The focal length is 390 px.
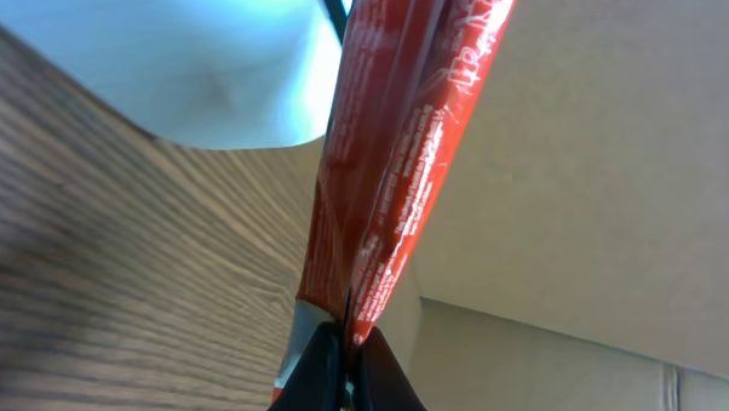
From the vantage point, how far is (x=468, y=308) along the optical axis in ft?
2.32

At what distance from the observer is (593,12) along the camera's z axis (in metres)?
0.21

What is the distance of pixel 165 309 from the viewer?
0.13 meters

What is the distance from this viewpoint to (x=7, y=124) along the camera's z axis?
0.270 feet

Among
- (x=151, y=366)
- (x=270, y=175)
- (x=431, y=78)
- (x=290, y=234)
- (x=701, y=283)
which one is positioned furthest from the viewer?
(x=701, y=283)

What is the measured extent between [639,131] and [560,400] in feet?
1.71

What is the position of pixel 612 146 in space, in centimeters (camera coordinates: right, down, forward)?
(18.2, -4.4, 29.1)

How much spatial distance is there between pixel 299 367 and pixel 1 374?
0.08 m

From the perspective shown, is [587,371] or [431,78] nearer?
[431,78]

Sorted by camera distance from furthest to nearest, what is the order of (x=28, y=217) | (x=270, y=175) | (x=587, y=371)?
(x=587, y=371) → (x=270, y=175) → (x=28, y=217)

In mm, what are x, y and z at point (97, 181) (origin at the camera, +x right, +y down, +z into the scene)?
(-72, -7, 103)

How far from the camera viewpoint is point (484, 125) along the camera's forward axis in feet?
1.02

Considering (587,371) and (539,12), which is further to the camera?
(587,371)

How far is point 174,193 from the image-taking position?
5.09 inches

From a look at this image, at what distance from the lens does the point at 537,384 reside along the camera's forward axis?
64.5 cm

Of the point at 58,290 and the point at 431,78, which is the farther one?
the point at 58,290

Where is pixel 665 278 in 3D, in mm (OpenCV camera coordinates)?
(332, 80, 440)

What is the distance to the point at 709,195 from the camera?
12.19 inches

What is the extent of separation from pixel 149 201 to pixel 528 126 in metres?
0.27

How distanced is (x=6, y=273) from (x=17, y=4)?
58mm

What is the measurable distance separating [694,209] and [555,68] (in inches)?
7.62

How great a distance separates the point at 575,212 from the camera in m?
0.38

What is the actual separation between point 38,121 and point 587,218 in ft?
1.37
